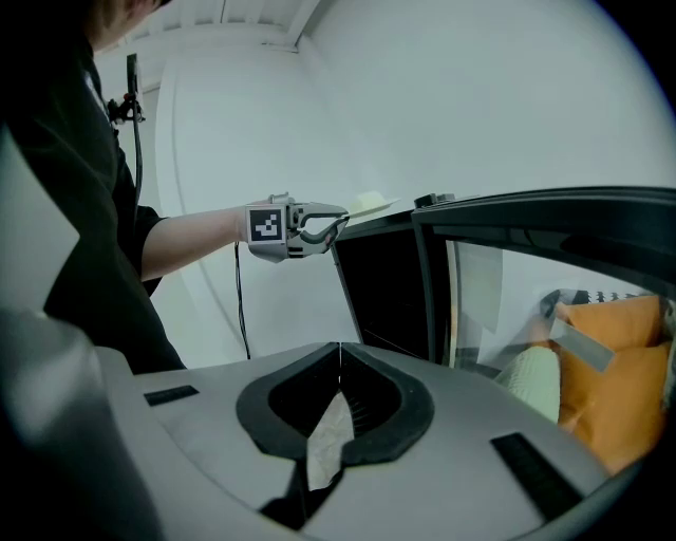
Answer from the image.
i need the depth for the spot at (290,146)
Give it in millimetres.

738 millimetres

Distance from the spot at (398,215) to the spot at (287,269) (millimetres)?

625 millimetres

what depth is the spot at (411,352) at
Give it in millimetres.

405 millimetres

Quick one: depth of the spot at (221,152) (millimetres)?

574 millimetres

What's the distance to the spot at (287,269) from the camera position (millimetres)?

775 millimetres

The spot at (398,215) is how far from the camera (millimetres)?

286 millimetres

depth of the spot at (476,321)
Give it in millimetres.

166 millimetres

